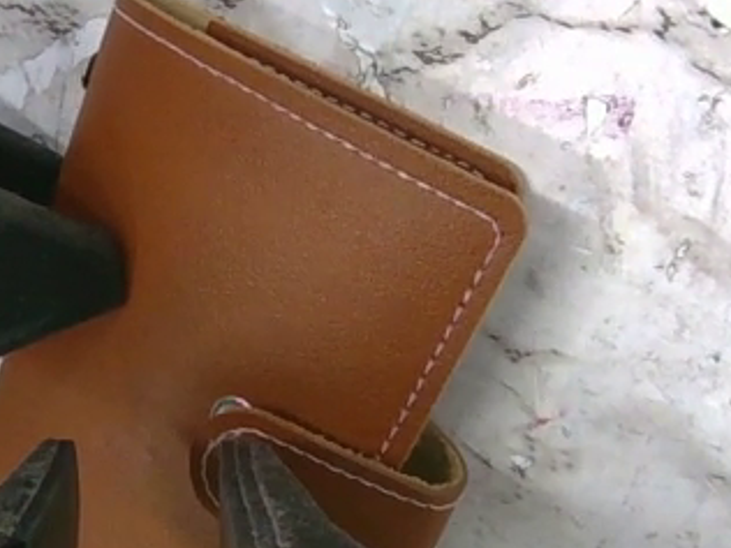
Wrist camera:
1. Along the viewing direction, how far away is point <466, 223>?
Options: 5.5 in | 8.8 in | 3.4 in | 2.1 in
5.5 in
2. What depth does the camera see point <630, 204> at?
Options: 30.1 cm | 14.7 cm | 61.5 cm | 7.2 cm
14.7 cm
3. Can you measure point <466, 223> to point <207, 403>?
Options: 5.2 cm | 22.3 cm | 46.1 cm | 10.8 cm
5.2 cm
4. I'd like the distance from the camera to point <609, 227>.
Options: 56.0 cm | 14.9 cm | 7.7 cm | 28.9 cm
14.9 cm
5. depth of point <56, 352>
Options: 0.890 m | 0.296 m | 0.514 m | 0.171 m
0.171 m
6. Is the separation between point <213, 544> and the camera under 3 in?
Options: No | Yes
No
